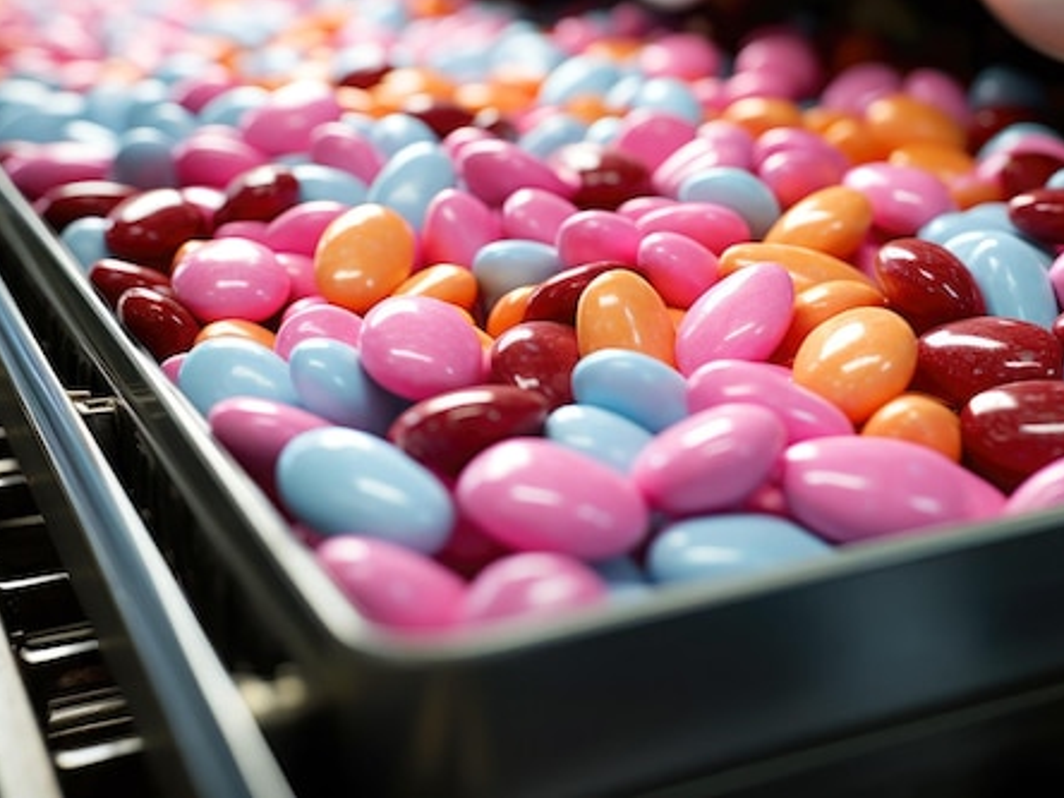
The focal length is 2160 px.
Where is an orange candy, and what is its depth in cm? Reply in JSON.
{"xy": [792, 262], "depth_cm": 26.7}
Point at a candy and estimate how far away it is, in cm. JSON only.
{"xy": [878, 487], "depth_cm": 20.1}
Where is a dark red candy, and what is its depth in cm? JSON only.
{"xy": [1046, 427], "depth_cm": 21.5}
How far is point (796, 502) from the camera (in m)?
0.204
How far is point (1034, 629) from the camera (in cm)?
18.7
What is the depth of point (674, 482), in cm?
19.9
